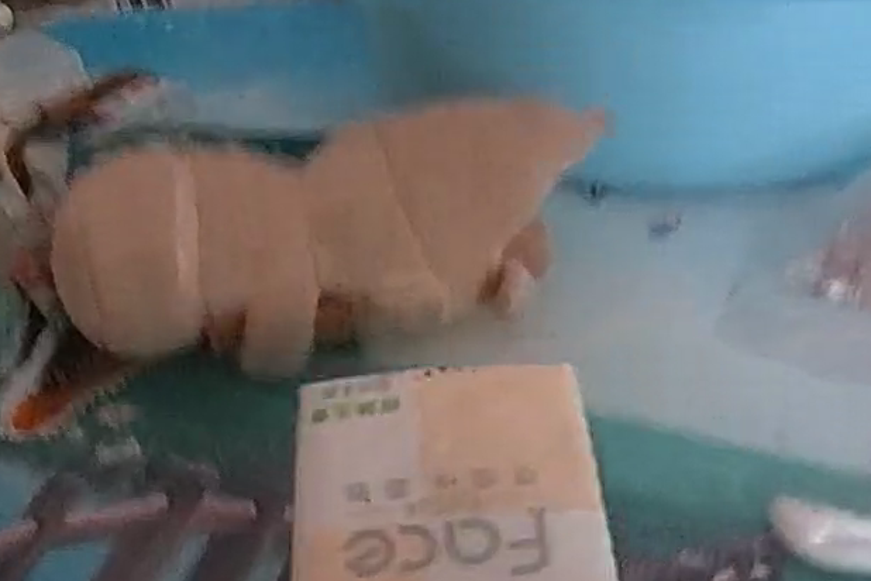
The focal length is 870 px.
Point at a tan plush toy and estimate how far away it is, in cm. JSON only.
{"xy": [410, 217], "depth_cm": 17.1}
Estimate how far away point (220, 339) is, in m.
0.177
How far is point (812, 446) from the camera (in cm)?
16.8
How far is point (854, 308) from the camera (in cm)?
19.7
